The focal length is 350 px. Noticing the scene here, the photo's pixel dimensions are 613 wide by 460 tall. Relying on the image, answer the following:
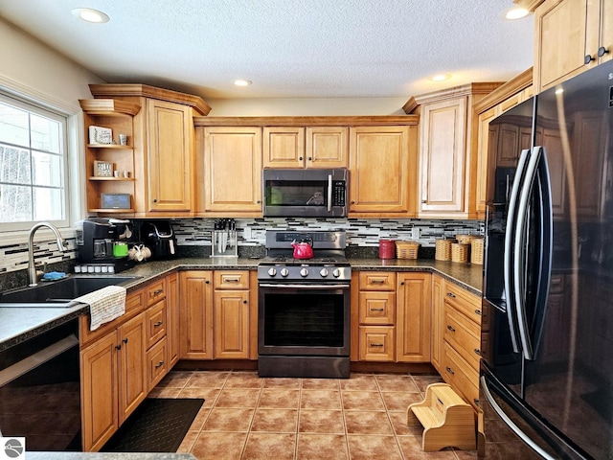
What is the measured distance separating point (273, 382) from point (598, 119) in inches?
105

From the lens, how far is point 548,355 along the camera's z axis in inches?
45.1

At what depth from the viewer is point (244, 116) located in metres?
3.35

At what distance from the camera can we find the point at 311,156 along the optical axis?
10.6 ft

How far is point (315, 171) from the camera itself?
10.4 feet

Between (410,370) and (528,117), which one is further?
(410,370)

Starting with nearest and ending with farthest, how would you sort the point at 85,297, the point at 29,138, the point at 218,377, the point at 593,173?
the point at 593,173 < the point at 85,297 < the point at 29,138 < the point at 218,377

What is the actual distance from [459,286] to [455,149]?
118 cm

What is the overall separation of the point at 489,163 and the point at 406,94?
6.61 ft

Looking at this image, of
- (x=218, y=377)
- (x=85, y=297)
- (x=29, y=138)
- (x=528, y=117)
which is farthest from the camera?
(x=218, y=377)

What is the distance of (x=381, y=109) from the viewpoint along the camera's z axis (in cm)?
347

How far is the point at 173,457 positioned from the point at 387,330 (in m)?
2.57

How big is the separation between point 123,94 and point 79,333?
2045 mm

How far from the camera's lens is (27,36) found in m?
2.21

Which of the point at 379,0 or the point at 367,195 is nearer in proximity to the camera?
the point at 379,0

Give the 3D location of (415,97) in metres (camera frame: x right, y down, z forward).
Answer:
(0.94, -1.15, 3.07)

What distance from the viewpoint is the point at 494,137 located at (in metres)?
1.55

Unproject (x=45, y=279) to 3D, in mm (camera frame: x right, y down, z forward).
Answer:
(-1647, 311, 2232)

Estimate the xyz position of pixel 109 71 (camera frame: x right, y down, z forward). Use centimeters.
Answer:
(-157, -126, 282)

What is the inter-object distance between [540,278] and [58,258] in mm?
2845

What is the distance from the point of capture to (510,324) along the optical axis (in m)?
1.28

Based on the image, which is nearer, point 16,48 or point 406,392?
point 16,48

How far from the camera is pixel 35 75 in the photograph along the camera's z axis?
229cm
